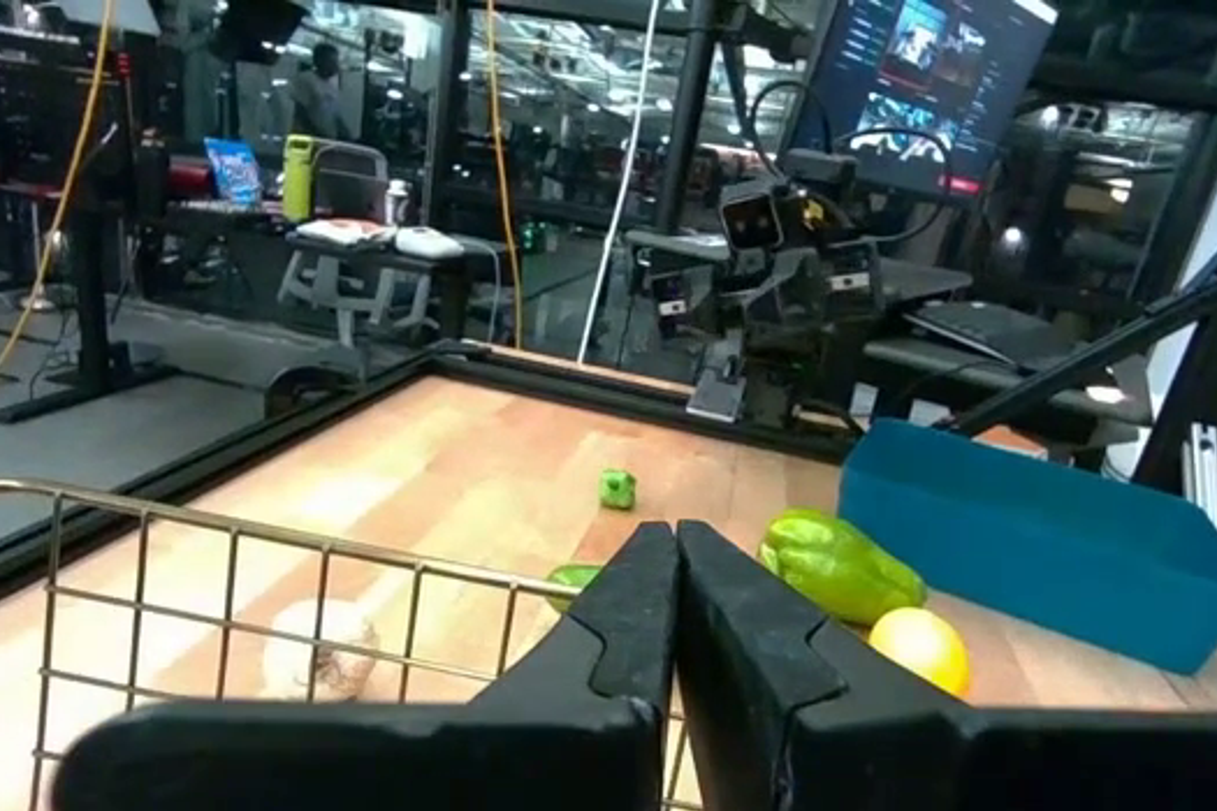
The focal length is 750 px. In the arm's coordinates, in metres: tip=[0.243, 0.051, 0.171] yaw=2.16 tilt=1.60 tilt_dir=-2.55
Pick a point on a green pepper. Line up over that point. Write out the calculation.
Green pepper: at (817, 552)
Spot straight below the gripper: below the picture
Error right in the picture ≈ 0.142 m
Error up in the picture ≈ 0.310 m
Picture right, in the arm's axes = (cos(yaw), sin(yaw)) = (cos(2.16), sin(2.16)) = (-0.556, 0.831)
Picture up, in the arm's axes = (-sin(yaw), cos(yaw)) = (-0.831, -0.556)
Move = error right × picture right + error up × picture up = 0.142 × (-0.556, 0.831) + 0.310 × (-0.831, -0.556) = (-0.337, -0.054) m
Goal = tip + move = (0.243, 0.051) + (-0.337, -0.054) = (-0.094, -0.003) m
Length of the move = √((-0.337)² + (-0.054)²) = 0.341 m
Already lined up (within 0.02 m)? 0.341 ≥ 0.02, so no
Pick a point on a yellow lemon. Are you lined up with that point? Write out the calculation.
Yellow lemon: at (914, 636)
Spot straight below the gripper: below the picture
Error right in the picture ≈ 0.171 m
Error up in the picture ≈ 0.229 m
Picture right, in the arm's axes = (cos(yaw), sin(yaw)) = (cos(2.16), sin(2.16)) = (-0.556, 0.831)
Picture up, in the arm's axes = (-sin(yaw), cos(yaw)) = (-0.831, -0.556)
Move = error right × picture right + error up × picture up = 0.171 × (-0.556, 0.831) + 0.229 × (-0.831, -0.556) = (-0.285, 0.015) m
Goal = tip + move = (0.243, 0.051) + (-0.285, 0.015) = (-0.042, 0.066) m
Length of the move = √((-0.285)² + 0.015²) = 0.285 m
Lined up (within 0.02 m)? 0.285 ≥ 0.02, so no
